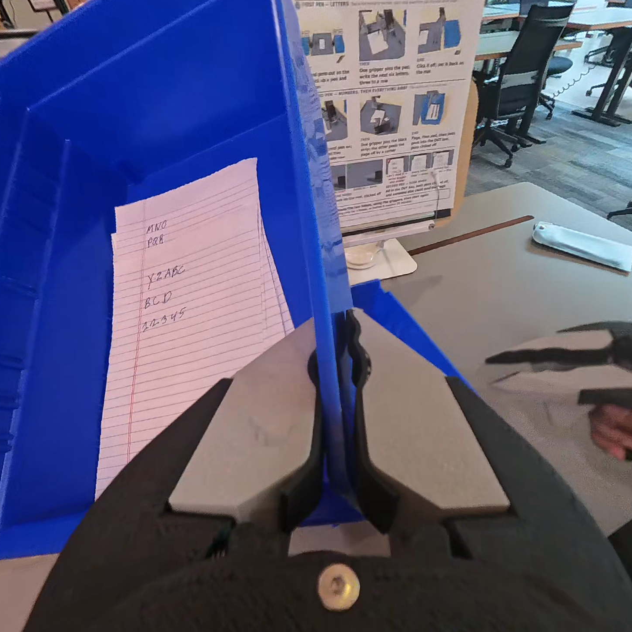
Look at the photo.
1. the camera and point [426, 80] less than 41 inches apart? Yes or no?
yes
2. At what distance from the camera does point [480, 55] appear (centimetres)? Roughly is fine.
251 centimetres
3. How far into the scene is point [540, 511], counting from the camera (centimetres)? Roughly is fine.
6 centimetres
